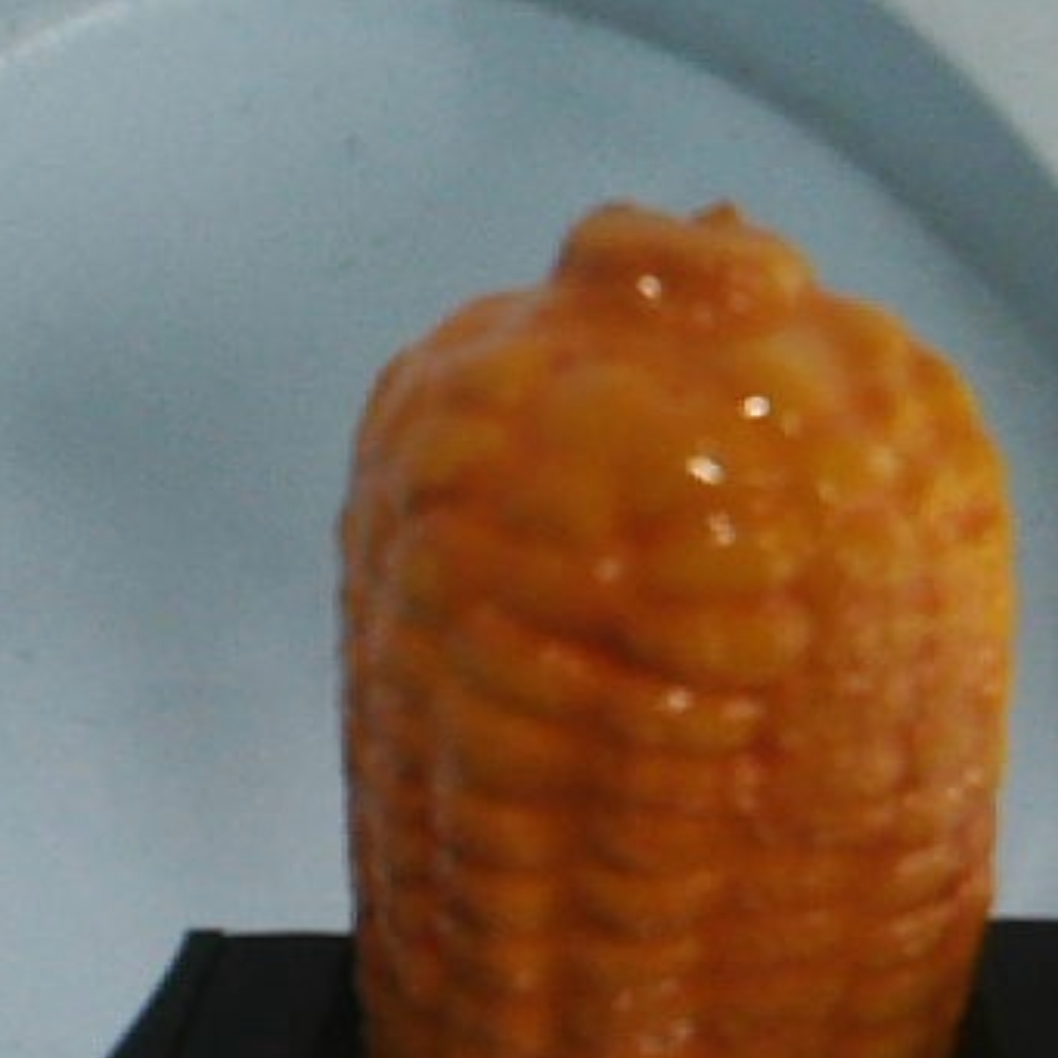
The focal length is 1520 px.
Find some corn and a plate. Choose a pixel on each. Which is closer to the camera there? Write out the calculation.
Corn: at (668, 693), depth ≈ 8.6 cm
Plate: at (17, 541), depth ≈ 16.9 cm
Depths: 8.6 < 16.9
Closer: corn
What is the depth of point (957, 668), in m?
0.095
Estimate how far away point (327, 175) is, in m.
0.163
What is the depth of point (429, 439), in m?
0.087
